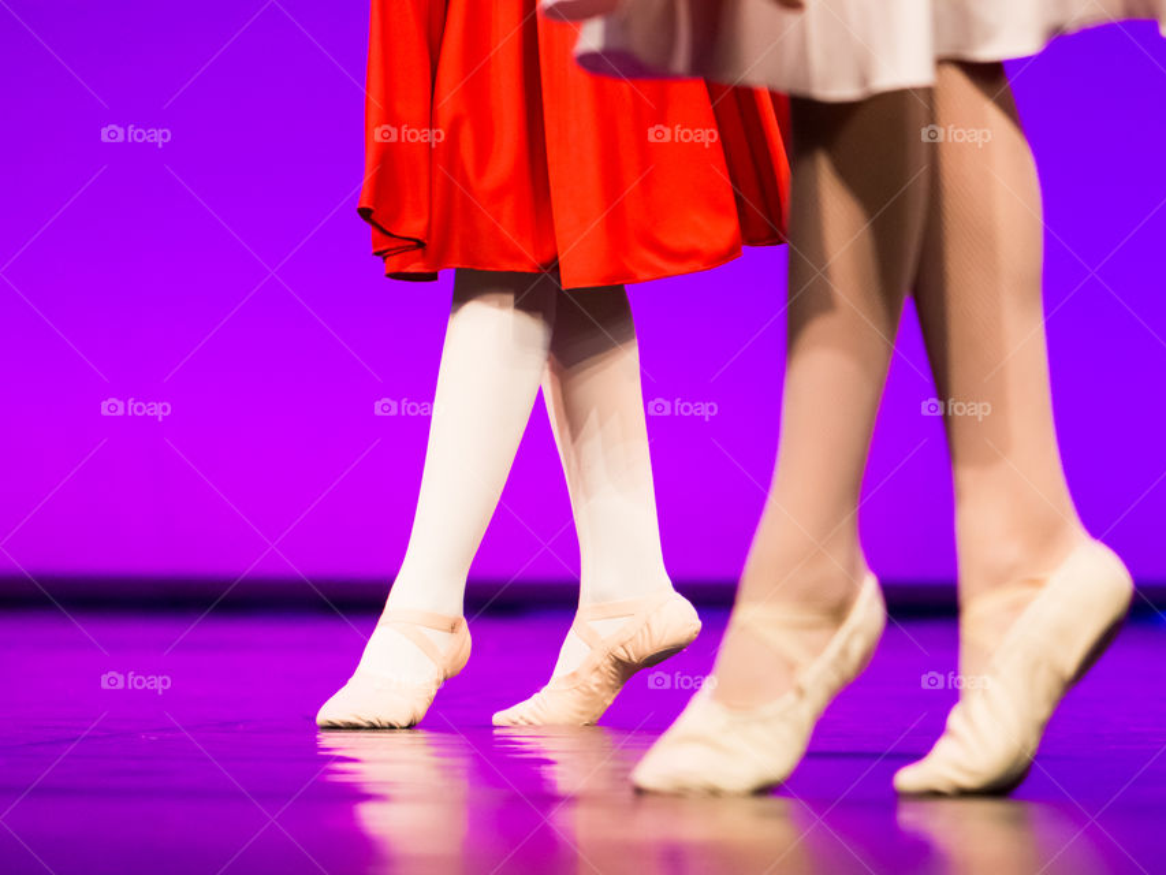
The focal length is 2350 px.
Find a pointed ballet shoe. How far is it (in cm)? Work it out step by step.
Position in the image: (1027, 680)
Opposite edges: (942, 792), (1117, 557)
Size in the image = sqrt((1117 - 942)**2 + (792 - 557)**2) = 293 px
True size ~ 17.5 cm
Distance from the camera = focal length * true size / size in the image = 2350 * 17.5 / 293 = 140.4 cm
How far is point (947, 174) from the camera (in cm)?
146.7
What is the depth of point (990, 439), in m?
1.455
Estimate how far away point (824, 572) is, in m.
1.457
